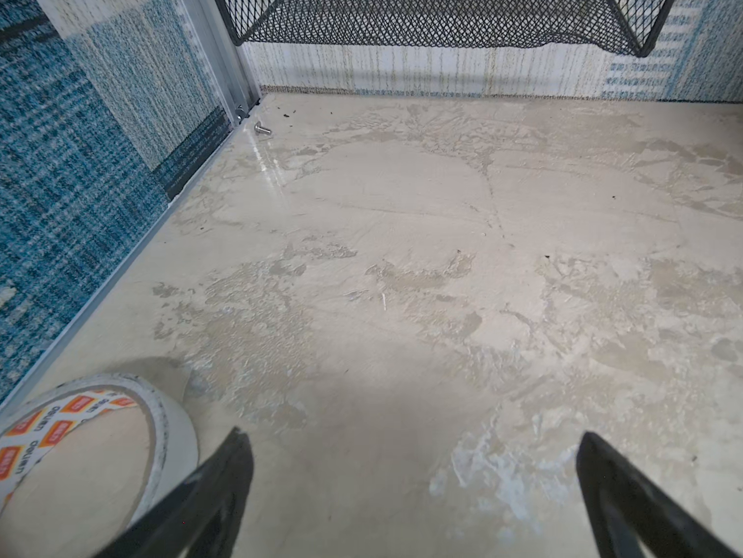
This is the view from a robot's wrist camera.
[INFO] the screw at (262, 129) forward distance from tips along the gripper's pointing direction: 29.8 centimeters.
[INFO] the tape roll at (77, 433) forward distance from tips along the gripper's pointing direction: 5.0 centimeters.
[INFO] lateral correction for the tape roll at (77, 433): Left.
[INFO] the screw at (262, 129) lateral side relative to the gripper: Left.
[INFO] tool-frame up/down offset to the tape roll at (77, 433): Down: 5.8 centimeters.
